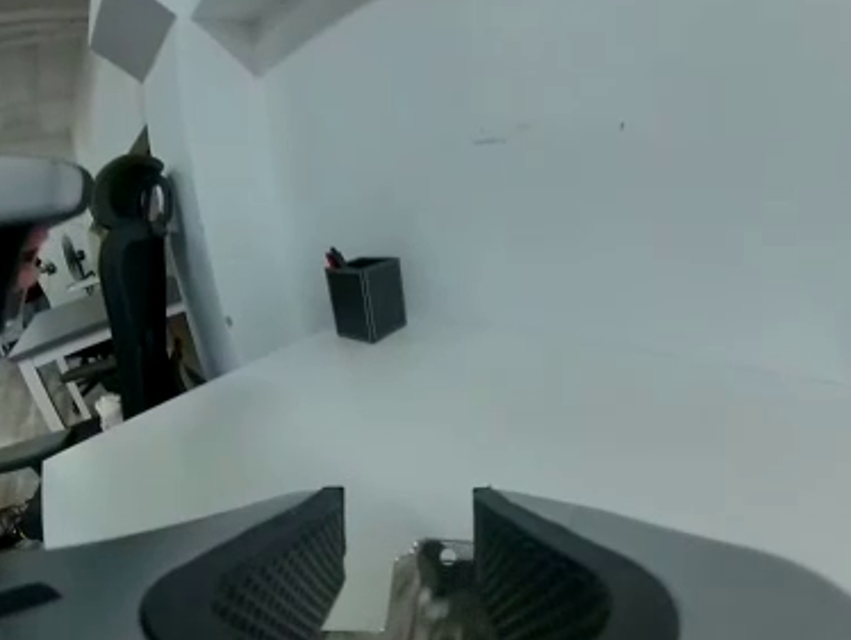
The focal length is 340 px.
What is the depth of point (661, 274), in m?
0.357
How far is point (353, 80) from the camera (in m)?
0.542
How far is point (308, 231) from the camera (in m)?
0.764
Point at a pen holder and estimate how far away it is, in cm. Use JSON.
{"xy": [369, 299], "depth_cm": 50.8}
